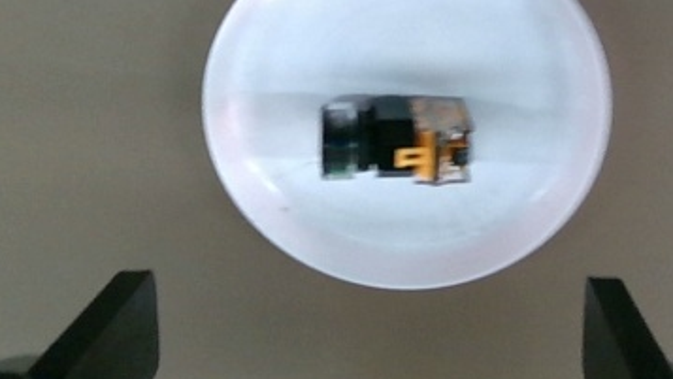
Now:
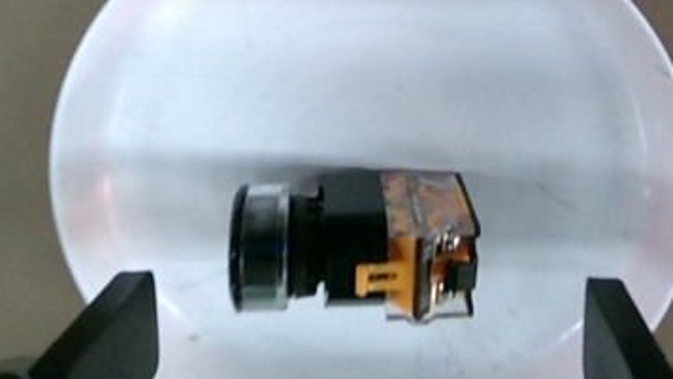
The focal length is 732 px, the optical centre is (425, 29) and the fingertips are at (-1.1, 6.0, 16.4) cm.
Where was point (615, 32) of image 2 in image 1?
[556, 10]
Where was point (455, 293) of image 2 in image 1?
[457, 167]
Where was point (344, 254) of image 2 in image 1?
[388, 143]
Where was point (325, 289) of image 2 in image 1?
[377, 167]
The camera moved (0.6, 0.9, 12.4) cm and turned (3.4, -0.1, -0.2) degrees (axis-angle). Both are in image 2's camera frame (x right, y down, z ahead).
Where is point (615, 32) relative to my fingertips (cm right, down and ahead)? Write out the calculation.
Same point in image 1: (556, 10)
Lens distortion: small
With the camera's turn undone = (556, 10) rotated by (-3.4, 0.1, 0.2) degrees = (557, 54)
Parallax in x = 557 − 615 = -58 px
Pixels from centre = 557 − 425 = 132 px
Depth = (focal length × move right − pixels from centre × move ahead) / parallax = (732 × 0.6 − 132 × 12.4) / (-58) = (439.2 − 1636.8) / (-58) = -1197.6 / (-58) = 20.6 cm
Right of the camera = (x − centre x) × depth / focal length = (615 − 425) × 20.6 / 732 = 5.3 cm
Down from the camera = (y − centre y) × depth / focal length = (32 − 29) × 20.6 / 732 = 0.1 cm
From the fingertips = (right, down, depth) − fingertips = (5.3, 0.1, 20.6) − (-1.1, 6.0, 16.4) = (6.4, -5.9, 4.2) cm
Between the fingers? no
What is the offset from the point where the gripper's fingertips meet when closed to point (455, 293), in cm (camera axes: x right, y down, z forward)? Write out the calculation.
Same point in image 1: (457, 167)
Lens distortion: small
With the camera's turn undone = (457, 167) rotated by (-3.4, 0.1, 0.2) degrees = (458, 213)
Parallax in y = 213 − 293 = -80 px
Pixels from centre = 213 − 29 = 184 px
Depth = (focal length × move down − pixels from centre × move ahead) / parallax = (732 × 0.9 − 184 × 12.4) / (-80) = (658.8 − 2281.6) / (-80) = -1622.8 / (-80) = 20.3 cm
Right of the camera = (x − centre x) × depth / focal length = (455 − 425) × 20.3 / 732 = 0.8 cm
Down from the camera = (y − centre y) × depth / focal length = (293 − 29) × 20.3 / 732 = 7.3 cm
From the fingertips = (right, down, depth) − fingertips = (0.8, 7.3, 20.3) − (-1.1, 6.0, 16.4) = (1.9, 1.3, 3.9) cm
Between the fingers? no
